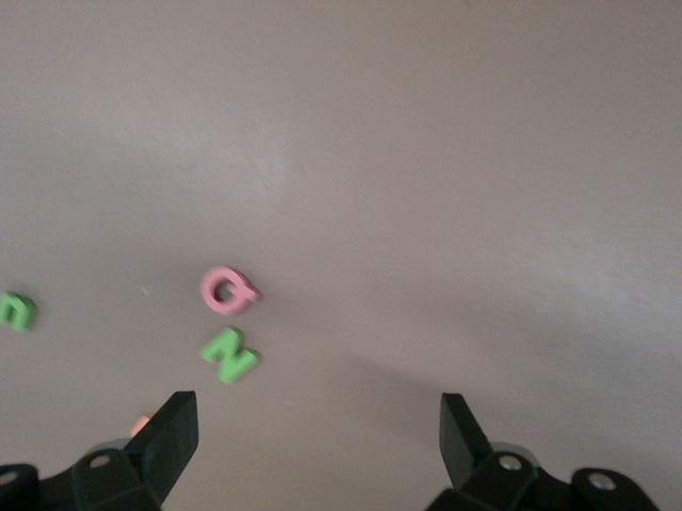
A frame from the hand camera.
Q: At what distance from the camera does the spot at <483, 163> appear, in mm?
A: I'd estimate 278 millimetres.
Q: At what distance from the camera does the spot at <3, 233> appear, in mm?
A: I'd estimate 317 millimetres.
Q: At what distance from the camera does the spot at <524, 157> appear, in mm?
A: I'd estimate 275 millimetres.
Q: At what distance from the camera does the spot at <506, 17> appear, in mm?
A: I'd estimate 271 millimetres.
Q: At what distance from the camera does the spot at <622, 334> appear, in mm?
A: I'd estimate 276 millimetres.
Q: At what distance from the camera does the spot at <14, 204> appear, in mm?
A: I'd estimate 314 millimetres.
